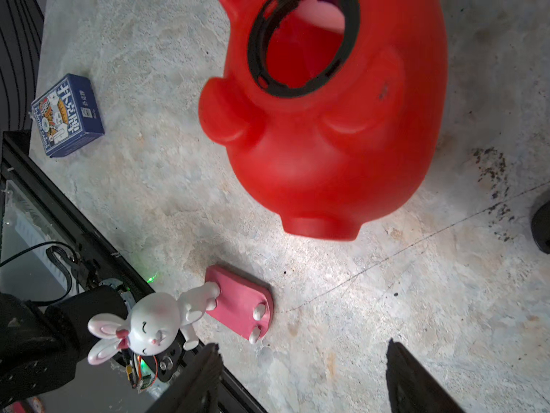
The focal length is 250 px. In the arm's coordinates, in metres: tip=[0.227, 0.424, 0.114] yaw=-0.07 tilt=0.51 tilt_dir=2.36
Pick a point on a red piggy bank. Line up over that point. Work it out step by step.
Red piggy bank: pixel (321, 108)
Going straight down, the gripper lands at: (351, 267)
Offset right in the image: about 0.007 m (measured parallel to the ground, though from here the point appears left of the landing spot)
Offset up in the image: about 0.085 m
Image right, in the arm's axes = (cos(yaw), sin(yaw)) = (cos(-0.07), sin(-0.07)) = (0.998, -0.070)
Image up, in the arm's axes = (-sin(yaw), cos(yaw)) = (0.070, 0.998)
Move = offset right * image right + offset up * image up = 0.007 * (0.998, -0.070) + 0.085 * (0.070, 0.998) = (0.013, 0.084) m
Target = tip + move = (0.227, 0.424) + (0.013, 0.084) = (0.240, 0.508) m
Distance to move = sqrt(0.013^2 + 0.084^2) = 0.085 m
Lined up to begin with (within 0.02 m)? 0.085 >= 0.02, so no
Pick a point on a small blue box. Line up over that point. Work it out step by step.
Small blue box: pixel (66, 113)
Going straight down, the gripper lands at: (351, 267)
Offset right in the image: about -0.321 m
Offset up in the image: about 0.129 m
Image right, in the arm's axes = (cos(yaw), sin(yaw)) = (cos(-0.07), sin(-0.07)) = (0.998, -0.070)
Image up, in the arm's axes = (-sin(yaw), cos(yaw)) = (0.070, 0.998)
Move = offset right * image right + offset up * image up = -0.321 * (0.998, -0.070) + 0.129 * (0.070, 0.998) = (-0.311, 0.151) m
Target = tip + move = (0.227, 0.424) + (-0.311, 0.151) = (-0.084, 0.575) m
Distance to move = sqrt((-0.311)^2 + 0.151^2) = 0.346 m
Lined up to begin with (within 0.02 m)? 0.346 >= 0.02, so no
